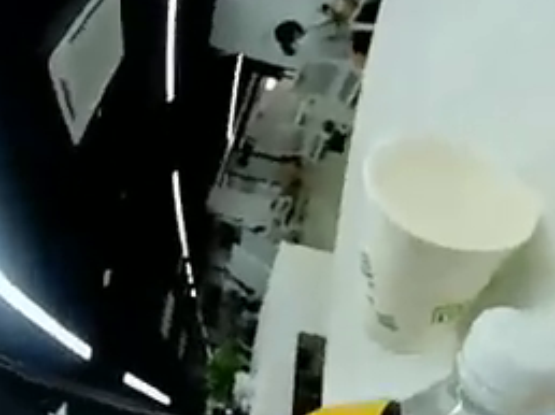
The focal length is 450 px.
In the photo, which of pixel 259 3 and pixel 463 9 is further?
pixel 259 3

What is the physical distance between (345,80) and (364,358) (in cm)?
313.2

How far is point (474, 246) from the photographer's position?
0.485 ft

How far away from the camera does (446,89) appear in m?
0.33

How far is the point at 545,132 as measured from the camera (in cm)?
17.4

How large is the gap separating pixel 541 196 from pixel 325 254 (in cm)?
190.8

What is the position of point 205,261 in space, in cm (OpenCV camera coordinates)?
(-89.6, 62.1, 544.4)

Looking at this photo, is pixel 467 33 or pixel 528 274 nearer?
pixel 528 274

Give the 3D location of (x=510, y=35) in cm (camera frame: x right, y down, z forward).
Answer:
(13.2, -10.5, 23.2)

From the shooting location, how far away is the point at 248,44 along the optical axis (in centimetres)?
488.9

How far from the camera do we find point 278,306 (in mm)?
2037

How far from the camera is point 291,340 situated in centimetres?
191.8

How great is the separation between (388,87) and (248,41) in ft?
15.28

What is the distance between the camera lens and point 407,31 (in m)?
0.53

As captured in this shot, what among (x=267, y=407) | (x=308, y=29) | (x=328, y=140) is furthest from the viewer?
(x=328, y=140)

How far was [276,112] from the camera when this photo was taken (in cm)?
492.2

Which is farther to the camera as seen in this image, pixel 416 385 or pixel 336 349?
pixel 336 349

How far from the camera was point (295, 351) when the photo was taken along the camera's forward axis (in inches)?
74.46

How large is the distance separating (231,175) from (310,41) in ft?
7.84

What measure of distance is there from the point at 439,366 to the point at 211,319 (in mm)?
5345

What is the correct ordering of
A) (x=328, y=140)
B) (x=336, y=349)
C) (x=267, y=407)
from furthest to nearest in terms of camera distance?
(x=328, y=140) > (x=267, y=407) > (x=336, y=349)

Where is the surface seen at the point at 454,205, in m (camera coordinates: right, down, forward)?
(0.066, -0.001, 0.161)

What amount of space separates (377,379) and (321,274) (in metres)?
1.69
